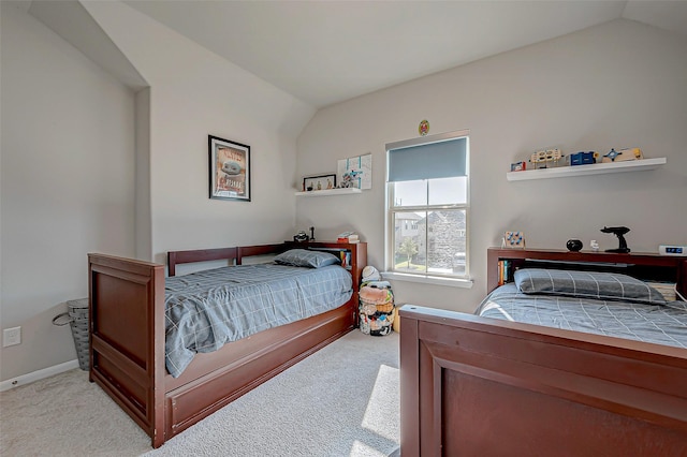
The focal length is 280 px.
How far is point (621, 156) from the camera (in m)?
2.117
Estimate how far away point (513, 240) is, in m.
2.551
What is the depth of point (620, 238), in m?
2.105
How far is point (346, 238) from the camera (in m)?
3.469
